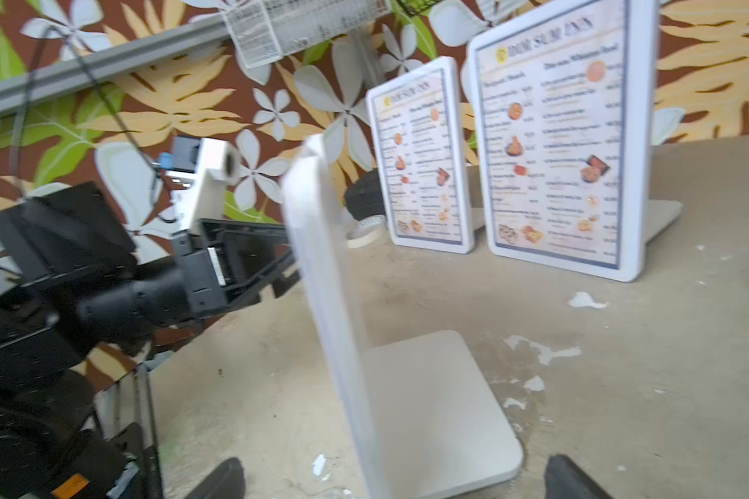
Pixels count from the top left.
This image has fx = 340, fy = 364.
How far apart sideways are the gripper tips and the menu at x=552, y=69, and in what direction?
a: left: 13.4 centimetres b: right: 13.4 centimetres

b

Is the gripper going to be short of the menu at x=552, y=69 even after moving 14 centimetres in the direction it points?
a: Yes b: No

a

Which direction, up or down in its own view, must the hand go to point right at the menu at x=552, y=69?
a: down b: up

b

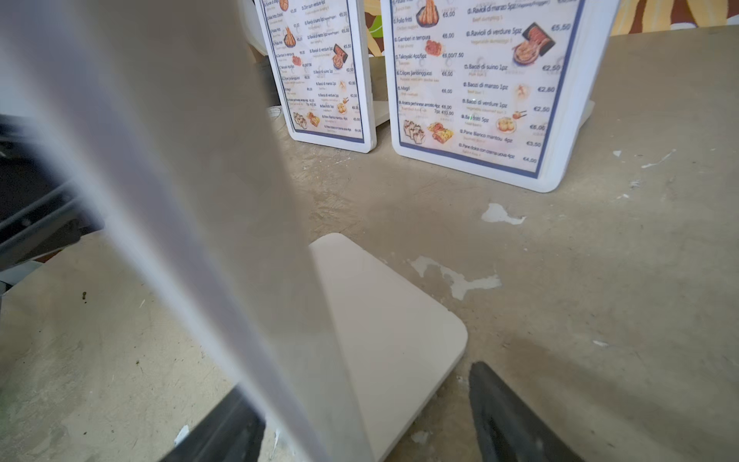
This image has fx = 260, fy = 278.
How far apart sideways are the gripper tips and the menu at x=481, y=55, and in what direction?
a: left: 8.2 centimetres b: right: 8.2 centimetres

b

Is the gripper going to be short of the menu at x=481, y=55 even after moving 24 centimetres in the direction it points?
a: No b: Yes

a

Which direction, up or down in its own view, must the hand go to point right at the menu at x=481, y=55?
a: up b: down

a

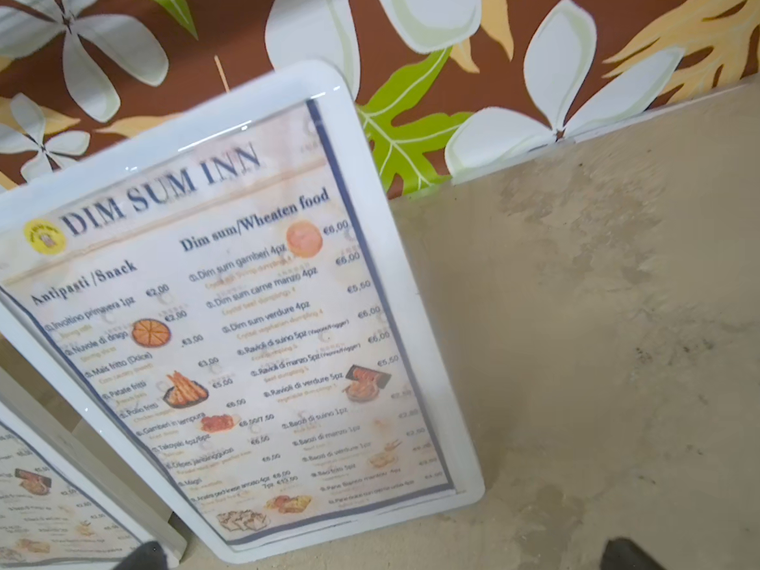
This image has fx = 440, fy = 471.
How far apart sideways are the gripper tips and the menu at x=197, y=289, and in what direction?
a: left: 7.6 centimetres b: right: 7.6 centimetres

a

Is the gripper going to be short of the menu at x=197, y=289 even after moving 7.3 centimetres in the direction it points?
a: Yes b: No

a

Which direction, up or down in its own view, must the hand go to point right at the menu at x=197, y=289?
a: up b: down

a

